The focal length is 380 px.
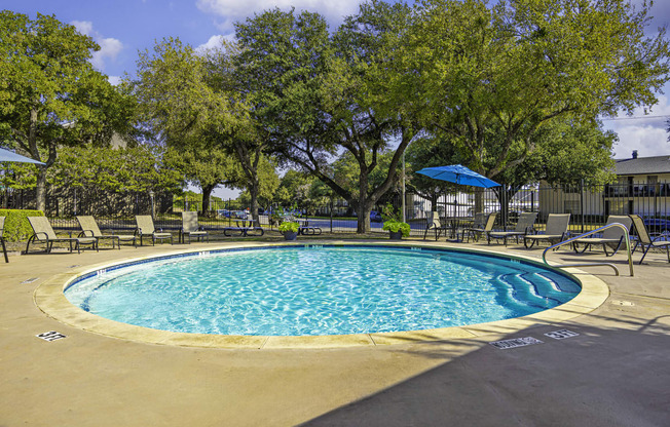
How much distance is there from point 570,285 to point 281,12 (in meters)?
19.2

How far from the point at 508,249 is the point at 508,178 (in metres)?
20.8

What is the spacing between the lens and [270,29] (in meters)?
19.8

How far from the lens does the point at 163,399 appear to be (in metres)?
2.53

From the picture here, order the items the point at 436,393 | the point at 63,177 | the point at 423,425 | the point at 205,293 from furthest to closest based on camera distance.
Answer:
1. the point at 63,177
2. the point at 205,293
3. the point at 436,393
4. the point at 423,425

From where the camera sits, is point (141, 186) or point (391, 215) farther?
point (141, 186)

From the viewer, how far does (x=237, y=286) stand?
805cm

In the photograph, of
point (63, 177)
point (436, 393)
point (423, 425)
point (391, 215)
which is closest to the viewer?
point (423, 425)

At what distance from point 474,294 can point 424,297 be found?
100 centimetres

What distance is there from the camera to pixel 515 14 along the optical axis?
1591 cm

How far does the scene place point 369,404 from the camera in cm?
243

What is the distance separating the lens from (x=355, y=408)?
239 cm

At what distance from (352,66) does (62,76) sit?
50.3 ft

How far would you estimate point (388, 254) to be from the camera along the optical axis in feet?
42.9

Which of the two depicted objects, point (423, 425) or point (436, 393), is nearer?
point (423, 425)

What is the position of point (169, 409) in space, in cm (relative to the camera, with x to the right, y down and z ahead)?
(-105, 124, 241)

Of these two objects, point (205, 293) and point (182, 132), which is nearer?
point (205, 293)

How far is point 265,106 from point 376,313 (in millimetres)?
15321

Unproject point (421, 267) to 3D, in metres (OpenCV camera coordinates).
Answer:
(2.35, 1.46, 10.30)

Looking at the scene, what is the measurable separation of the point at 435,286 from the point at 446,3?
13.7 m

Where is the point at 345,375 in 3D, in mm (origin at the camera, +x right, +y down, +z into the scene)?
(82, 1229, 2896)

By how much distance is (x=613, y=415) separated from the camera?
228 centimetres

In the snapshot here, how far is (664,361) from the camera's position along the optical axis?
309 centimetres
